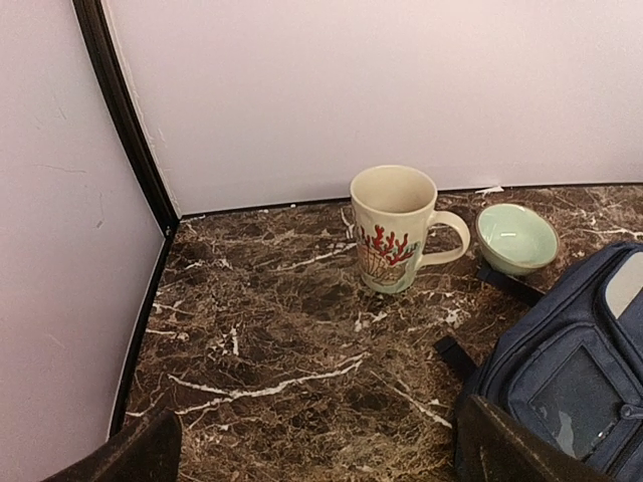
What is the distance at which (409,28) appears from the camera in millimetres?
412

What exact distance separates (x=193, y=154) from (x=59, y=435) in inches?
18.26

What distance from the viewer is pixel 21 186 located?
0.902ft

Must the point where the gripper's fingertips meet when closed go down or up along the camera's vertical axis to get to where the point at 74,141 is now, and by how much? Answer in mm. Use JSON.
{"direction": "up", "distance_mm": 190}

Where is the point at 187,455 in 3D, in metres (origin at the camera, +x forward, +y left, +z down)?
(0.298, 0.131, 0.223)

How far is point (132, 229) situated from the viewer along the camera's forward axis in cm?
52.0

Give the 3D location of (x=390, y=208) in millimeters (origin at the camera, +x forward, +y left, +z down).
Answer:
(399, -92, -40)

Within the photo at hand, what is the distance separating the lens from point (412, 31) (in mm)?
414

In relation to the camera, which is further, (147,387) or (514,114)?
(514,114)

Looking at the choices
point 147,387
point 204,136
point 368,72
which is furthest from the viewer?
point 204,136

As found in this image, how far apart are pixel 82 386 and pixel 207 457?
18.3 cm

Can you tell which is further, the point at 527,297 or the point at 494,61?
the point at 494,61

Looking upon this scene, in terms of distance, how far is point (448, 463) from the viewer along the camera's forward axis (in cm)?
27.0

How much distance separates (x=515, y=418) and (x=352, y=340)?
20.9 centimetres

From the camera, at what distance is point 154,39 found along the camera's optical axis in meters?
0.408

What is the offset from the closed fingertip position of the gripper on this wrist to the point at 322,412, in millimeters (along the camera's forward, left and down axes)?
(235, -7, 121)

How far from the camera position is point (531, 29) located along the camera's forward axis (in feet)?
1.283

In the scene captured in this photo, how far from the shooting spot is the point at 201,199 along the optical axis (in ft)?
2.004

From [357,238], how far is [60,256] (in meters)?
0.359

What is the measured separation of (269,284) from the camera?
45.9cm

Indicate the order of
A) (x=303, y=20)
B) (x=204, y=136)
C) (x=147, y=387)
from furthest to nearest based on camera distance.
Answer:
(x=204, y=136)
(x=303, y=20)
(x=147, y=387)

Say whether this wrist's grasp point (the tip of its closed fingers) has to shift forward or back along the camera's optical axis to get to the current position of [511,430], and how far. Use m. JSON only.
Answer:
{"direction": "back", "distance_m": 0.027}

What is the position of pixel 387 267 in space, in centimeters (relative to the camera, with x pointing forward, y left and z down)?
(38.8, -8.5, 2.9)

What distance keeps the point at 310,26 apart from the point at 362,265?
0.332 m

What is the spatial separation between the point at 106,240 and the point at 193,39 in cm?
31.7

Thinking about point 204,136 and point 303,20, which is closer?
point 303,20

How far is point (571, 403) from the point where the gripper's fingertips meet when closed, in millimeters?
250
